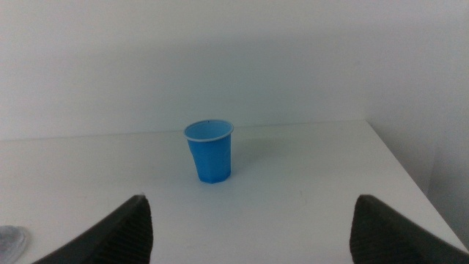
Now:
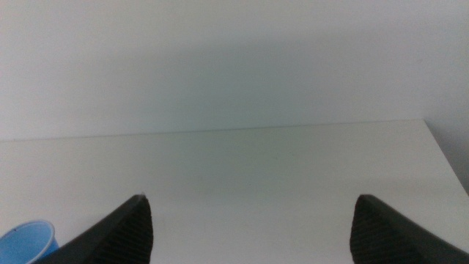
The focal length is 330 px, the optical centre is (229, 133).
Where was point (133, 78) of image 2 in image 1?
[87, 77]
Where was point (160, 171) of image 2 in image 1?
[106, 166]
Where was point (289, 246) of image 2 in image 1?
[232, 216]
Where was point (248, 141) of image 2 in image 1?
hidden
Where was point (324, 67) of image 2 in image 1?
[270, 69]
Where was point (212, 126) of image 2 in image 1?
[165, 129]
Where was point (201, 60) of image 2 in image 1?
[155, 59]
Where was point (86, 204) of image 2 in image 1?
[22, 193]
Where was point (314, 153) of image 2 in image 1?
[261, 147]
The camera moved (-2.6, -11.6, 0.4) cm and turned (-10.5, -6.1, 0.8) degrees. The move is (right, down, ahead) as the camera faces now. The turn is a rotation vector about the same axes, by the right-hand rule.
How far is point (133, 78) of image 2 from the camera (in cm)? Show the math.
Same point in image 1: (87, 77)
Lens distortion: small
With the camera's turn undone = (87, 77) rotated by (10.5, 6.1, -0.8) degrees = (120, 17)
Shift in y = 17 − 78 = -61 px
Pixels from centre = 17 − 133 = -116 px
Depth = (focal length × move down − pixels from centre × move ahead) ÷ shift = (330 × (-11.6) − (-116) × 0.4) ÷ (-61) = (-3828 − (-46.4)) ÷ (-61) = -3781.6 ÷ (-61) = 62.0 cm
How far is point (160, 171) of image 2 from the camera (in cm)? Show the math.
Same point in image 1: (106, 166)
Lens distortion: small
With the camera's turn undone = (106, 166) rotated by (10.5, 6.1, -0.8) degrees = (145, 107)
Shift in y = 107 − 171 = -64 px
Pixels from centre = 107 − 133 = -26 px
Depth = (focal length × move down − pixels from centre × move ahead) ÷ shift = (330 × (-11.6) − (-26) × 0.4) ÷ (-64) = (-3828 − (-10.4)) ÷ (-64) = -3817.6 ÷ (-64) = 59.6 cm
